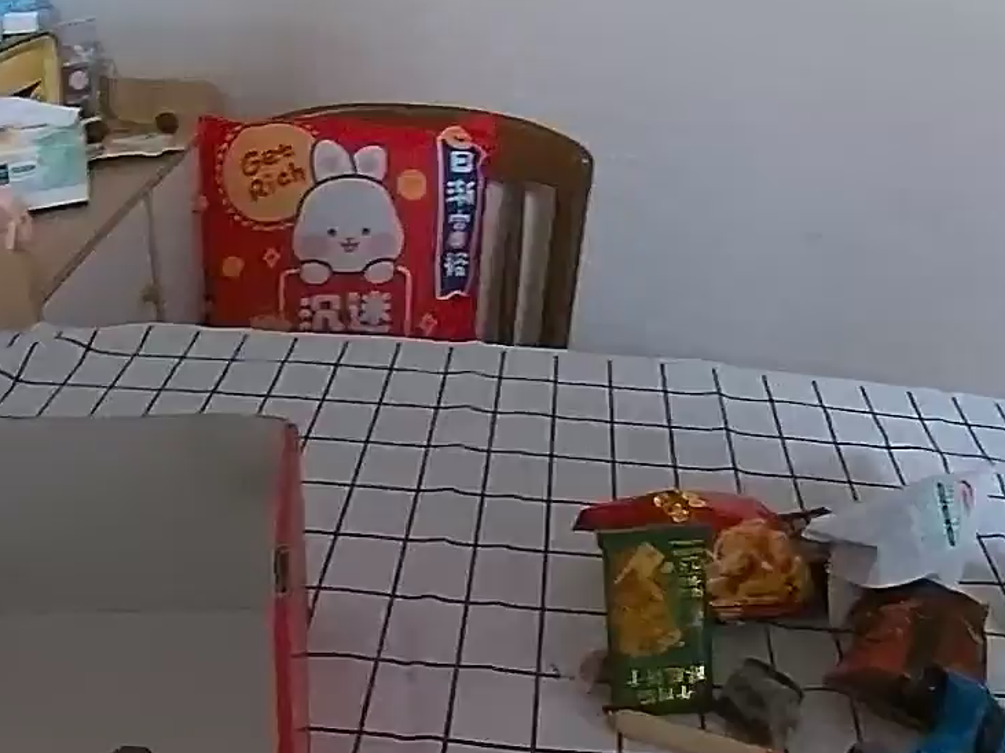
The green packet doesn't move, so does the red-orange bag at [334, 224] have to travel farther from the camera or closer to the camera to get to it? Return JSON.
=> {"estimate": "closer"}
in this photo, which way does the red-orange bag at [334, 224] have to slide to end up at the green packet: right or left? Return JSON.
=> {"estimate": "right"}
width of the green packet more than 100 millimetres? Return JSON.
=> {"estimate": false}
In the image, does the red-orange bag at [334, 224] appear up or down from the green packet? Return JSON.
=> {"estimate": "up"}
